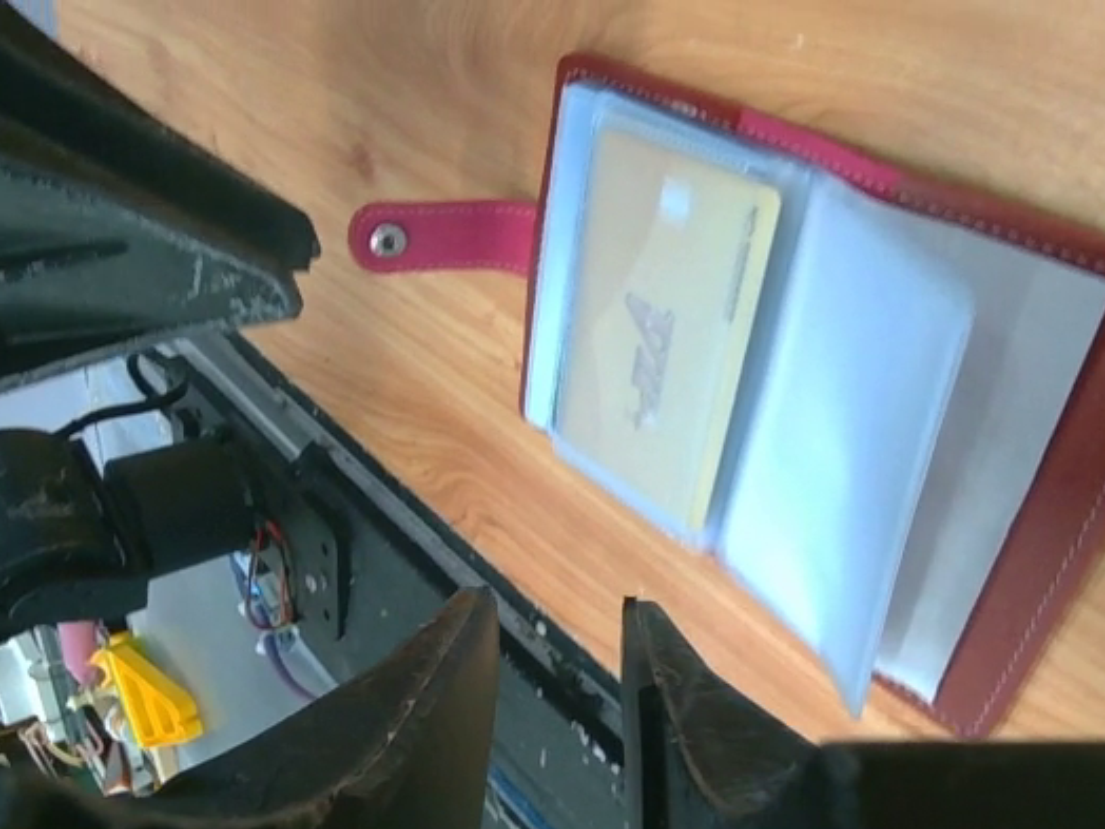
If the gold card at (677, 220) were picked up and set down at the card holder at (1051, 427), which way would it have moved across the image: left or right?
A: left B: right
B
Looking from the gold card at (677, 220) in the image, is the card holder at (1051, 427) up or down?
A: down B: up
A
